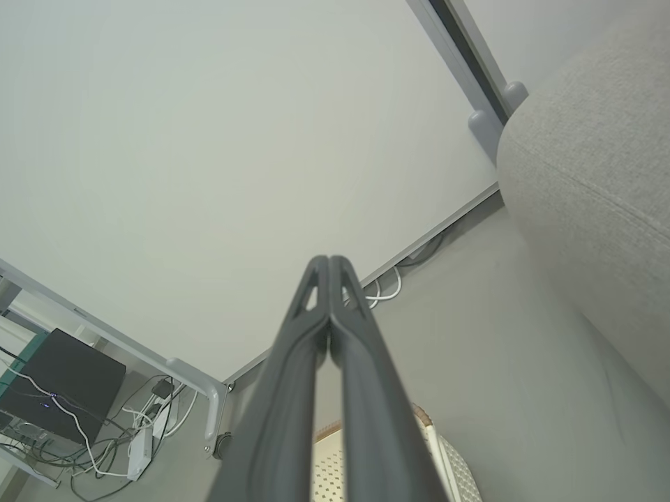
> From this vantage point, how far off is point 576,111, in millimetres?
approximately 298 millimetres
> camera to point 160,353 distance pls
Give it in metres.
approximately 0.924 metres
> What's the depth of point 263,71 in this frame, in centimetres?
approximately 59.0 centimetres
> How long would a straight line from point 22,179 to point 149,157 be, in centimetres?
approximately 26.5 centimetres
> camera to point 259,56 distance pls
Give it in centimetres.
approximately 57.9 centimetres
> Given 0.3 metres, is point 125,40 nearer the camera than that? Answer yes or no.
no
